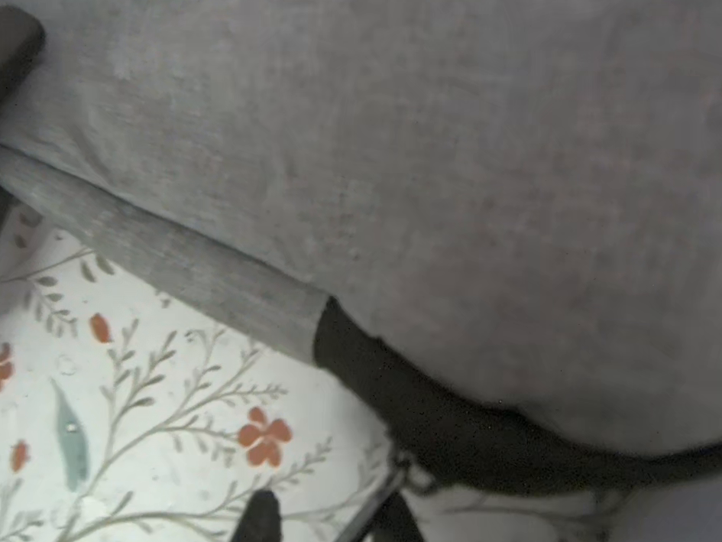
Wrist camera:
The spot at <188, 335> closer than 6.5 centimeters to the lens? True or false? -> False
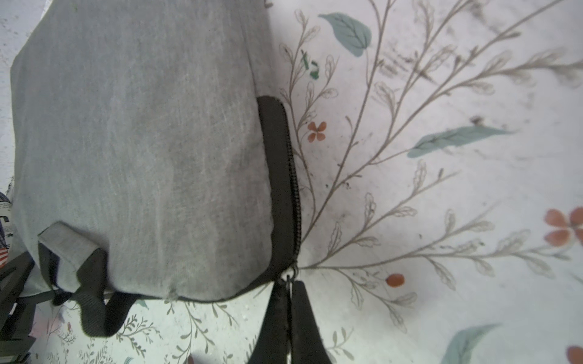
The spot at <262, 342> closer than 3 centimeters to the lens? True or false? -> False
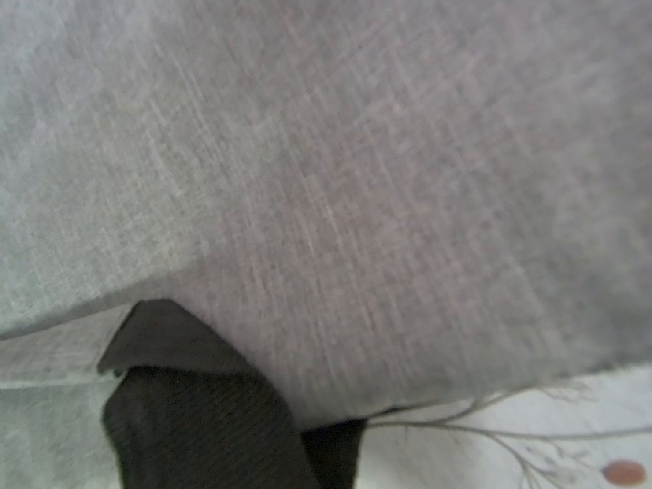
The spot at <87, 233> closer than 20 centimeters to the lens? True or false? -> True
